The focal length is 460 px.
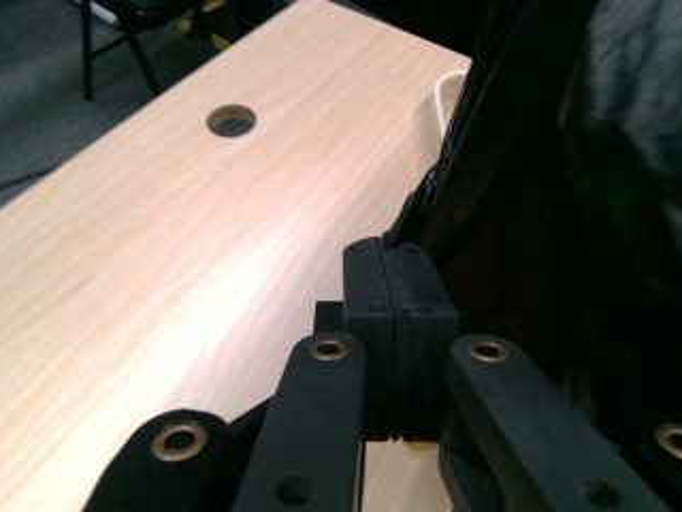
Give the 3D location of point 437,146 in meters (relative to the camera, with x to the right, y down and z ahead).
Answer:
(0.097, -0.109, 0.461)

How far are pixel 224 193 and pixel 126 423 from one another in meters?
0.204

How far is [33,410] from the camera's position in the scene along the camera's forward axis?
0.306 metres

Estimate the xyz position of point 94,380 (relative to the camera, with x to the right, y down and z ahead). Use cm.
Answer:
(-17.0, 8.6, 31.9)

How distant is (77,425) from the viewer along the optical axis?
0.992 feet

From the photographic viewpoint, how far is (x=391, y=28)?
572 mm

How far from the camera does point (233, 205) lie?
408 millimetres

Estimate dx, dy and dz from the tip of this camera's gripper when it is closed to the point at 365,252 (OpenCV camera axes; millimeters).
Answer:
(-4, -8, 2)

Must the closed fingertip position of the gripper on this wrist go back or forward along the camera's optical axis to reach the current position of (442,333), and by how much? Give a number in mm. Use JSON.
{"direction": "back", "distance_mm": 32}

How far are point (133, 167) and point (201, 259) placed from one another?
0.127 meters

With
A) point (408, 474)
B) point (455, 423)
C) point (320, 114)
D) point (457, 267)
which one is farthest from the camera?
point (320, 114)

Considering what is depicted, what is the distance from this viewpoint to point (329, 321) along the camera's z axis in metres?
0.094

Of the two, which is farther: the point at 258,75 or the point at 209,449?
the point at 258,75

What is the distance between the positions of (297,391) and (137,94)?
5.179ft

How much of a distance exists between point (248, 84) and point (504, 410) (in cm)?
50.3

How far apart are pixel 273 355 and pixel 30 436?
0.535 ft

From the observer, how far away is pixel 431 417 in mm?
85

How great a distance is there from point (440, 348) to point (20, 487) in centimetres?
31.8

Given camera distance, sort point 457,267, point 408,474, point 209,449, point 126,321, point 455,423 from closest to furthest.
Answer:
point 209,449 → point 455,423 → point 457,267 → point 408,474 → point 126,321

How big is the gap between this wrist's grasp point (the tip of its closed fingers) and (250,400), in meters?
0.234

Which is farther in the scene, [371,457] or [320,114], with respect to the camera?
[320,114]

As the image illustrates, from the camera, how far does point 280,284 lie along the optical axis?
0.367 m

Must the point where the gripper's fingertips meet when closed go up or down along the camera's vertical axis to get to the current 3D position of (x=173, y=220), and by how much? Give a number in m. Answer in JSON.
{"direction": "up", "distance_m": 0.038}

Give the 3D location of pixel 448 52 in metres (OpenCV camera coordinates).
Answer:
(0.128, -0.243, 0.549)

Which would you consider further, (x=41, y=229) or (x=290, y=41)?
(x=290, y=41)

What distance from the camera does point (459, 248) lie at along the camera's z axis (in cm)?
11.9

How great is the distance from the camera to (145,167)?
429 mm
